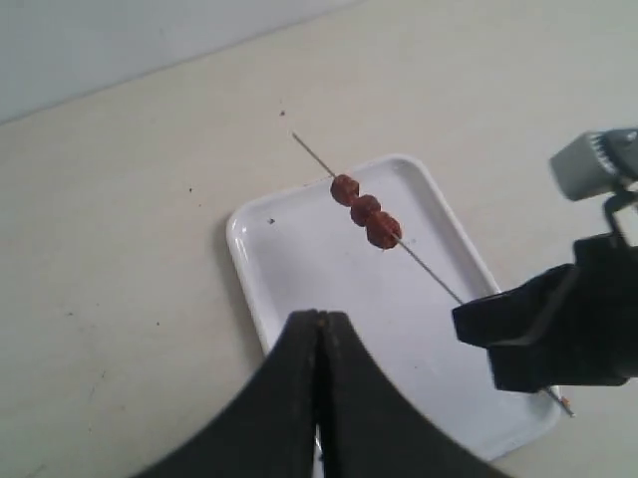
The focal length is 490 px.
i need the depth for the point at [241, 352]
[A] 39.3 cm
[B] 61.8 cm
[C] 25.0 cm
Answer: A
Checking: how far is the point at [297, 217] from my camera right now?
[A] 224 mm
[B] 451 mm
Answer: B
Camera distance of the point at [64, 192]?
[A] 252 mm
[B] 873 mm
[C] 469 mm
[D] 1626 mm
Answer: C
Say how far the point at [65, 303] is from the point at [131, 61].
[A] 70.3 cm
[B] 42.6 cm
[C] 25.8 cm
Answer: C
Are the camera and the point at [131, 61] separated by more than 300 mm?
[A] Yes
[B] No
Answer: A
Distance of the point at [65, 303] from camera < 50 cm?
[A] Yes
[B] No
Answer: A
